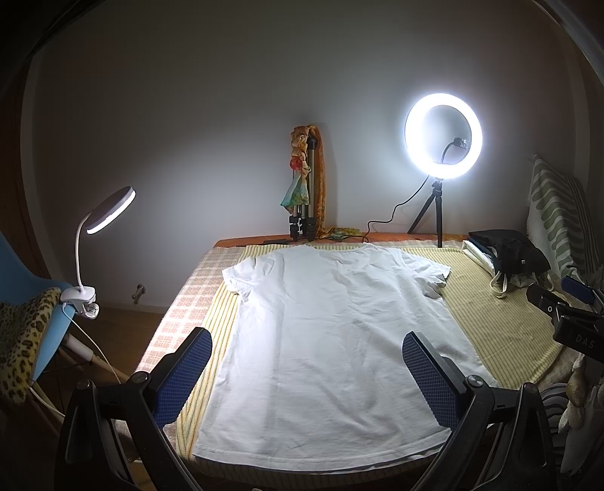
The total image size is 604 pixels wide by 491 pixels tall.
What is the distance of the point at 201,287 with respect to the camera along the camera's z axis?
50.5 centimetres

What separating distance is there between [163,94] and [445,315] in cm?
98.1

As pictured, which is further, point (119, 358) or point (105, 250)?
point (105, 250)

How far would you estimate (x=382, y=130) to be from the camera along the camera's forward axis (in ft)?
1.89

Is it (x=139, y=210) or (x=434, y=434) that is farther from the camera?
(x=139, y=210)

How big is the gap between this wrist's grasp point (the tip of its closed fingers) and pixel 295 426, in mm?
198

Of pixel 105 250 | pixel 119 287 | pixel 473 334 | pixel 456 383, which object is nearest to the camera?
pixel 456 383

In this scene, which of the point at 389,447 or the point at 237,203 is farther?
the point at 237,203

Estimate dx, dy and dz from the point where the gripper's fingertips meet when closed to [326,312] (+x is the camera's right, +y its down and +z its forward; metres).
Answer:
(0.040, 0.062, 0.285)

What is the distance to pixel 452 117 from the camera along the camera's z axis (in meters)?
0.51

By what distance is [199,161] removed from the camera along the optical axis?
628 mm

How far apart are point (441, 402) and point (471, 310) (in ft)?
1.43

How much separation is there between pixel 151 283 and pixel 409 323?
989mm

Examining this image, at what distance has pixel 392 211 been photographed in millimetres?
704

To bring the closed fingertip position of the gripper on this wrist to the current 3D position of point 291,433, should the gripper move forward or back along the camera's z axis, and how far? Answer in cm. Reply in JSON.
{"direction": "forward", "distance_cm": 9.1}

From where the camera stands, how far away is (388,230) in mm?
738

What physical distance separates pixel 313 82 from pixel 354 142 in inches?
8.45

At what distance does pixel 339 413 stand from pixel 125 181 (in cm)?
95.4

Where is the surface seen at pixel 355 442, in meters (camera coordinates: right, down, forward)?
(0.060, 0.216, 0.205)

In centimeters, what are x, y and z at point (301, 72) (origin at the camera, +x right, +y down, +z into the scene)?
(-1.0, -52.6, 49.9)

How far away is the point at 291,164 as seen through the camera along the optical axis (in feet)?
1.88

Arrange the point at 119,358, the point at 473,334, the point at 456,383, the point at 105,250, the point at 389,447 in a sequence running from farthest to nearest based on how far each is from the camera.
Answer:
the point at 105,250 → the point at 119,358 → the point at 473,334 → the point at 389,447 → the point at 456,383

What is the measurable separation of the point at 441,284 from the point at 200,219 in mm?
733

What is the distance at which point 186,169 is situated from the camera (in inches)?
25.10

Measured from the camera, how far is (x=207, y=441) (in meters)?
0.20

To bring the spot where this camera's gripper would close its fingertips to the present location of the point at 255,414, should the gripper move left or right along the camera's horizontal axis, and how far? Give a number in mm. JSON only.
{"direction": "left", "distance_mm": 63}

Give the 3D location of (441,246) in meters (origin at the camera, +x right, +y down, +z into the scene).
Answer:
(0.424, -0.039, 0.630)
